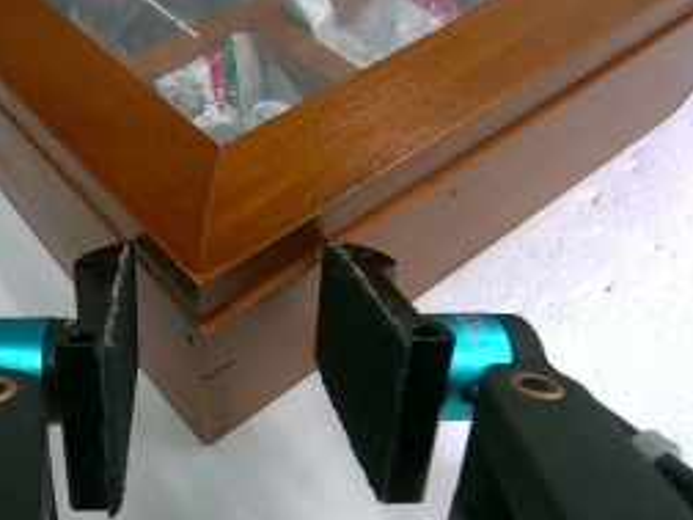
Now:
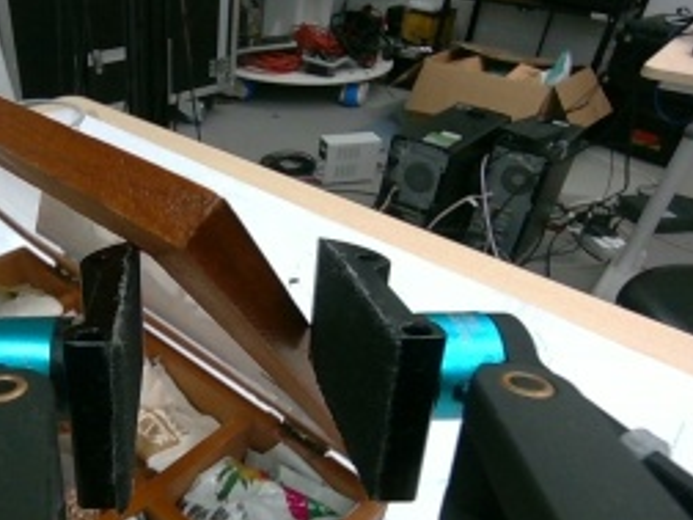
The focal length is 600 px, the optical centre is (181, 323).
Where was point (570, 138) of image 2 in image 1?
out of view
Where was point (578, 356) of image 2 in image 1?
out of view
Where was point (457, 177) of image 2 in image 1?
out of view
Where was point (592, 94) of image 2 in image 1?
out of view
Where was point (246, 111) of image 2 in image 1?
out of view
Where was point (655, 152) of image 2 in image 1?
out of view
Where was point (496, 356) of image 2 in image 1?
on the gripper
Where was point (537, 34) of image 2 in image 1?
out of view
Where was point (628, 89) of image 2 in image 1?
out of view
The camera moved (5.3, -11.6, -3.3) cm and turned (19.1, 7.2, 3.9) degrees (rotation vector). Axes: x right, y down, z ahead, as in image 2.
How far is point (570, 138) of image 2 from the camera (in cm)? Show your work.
Match in image 1: out of view, so can't triangulate
Depth: about 156.3 cm
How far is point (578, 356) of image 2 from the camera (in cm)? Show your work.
Match in image 1: out of view, so can't triangulate
Depth: about 37.3 cm
